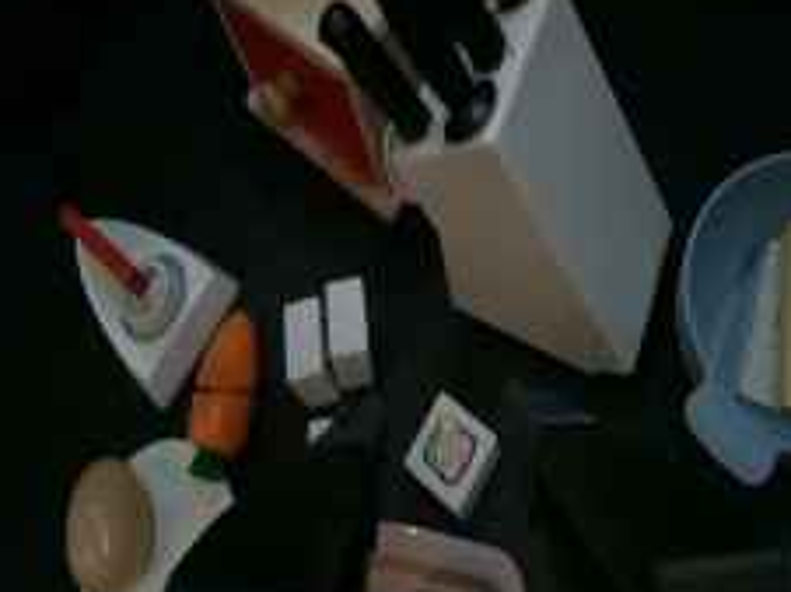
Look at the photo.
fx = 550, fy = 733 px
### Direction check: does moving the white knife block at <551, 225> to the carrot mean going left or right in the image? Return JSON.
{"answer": "left"}

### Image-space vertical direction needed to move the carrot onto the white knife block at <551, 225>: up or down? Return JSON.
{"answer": "up"}

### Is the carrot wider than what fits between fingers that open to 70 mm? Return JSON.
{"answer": false}

